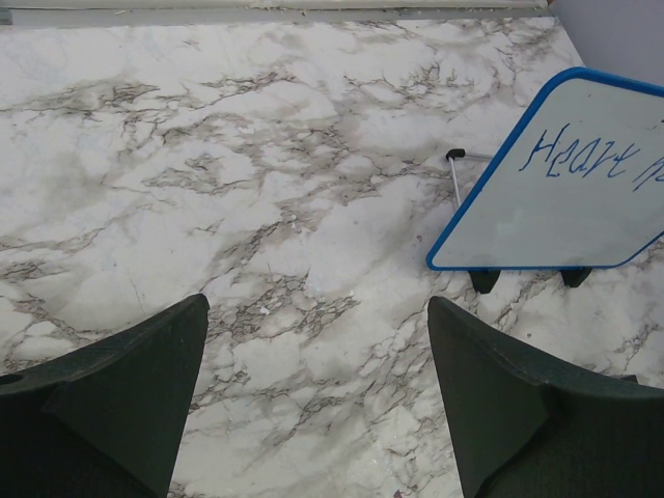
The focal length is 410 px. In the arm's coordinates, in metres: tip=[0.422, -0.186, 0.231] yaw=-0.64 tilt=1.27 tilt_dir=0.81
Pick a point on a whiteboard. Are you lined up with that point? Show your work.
Whiteboard: pixel (568, 196)
Spot straight below the gripper: (233, 365)
Error right in the image ≈ 0.267 m
Error up in the image ≈ 0.146 m
Image right, in the arm's axes = (cos(yaw), sin(yaw)) = (cos(-0.64), sin(-0.64)) = (0.802, -0.597)
Image up, in the arm's axes = (-sin(yaw), cos(yaw)) = (0.597, 0.802)
Move = error right · image right + error up · image up = 0.267 · (0.802, -0.597) + 0.146 · (0.597, 0.802) = (0.301, -0.042) m
New position = tip + move = (0.422, -0.186) + (0.301, -0.042) = (0.723, -0.228) m
Length of the move = √(0.301² + (-0.042)²) = 0.304 m
Lined up (within 0.02 m)? 0.304 ≥ 0.02, so no
